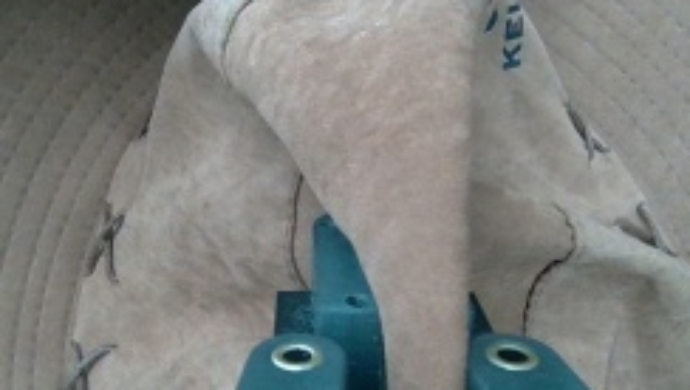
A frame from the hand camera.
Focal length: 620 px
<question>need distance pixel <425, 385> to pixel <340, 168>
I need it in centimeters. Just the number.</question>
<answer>3.3</answer>
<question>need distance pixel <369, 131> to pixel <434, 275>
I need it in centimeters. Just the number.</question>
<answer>2.3</answer>
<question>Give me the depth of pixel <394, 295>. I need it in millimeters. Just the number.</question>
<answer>82</answer>
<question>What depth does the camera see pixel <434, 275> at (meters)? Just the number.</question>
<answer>0.081</answer>
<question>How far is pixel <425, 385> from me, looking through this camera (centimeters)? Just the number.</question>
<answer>7.7</answer>
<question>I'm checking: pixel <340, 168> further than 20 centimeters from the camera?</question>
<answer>No</answer>
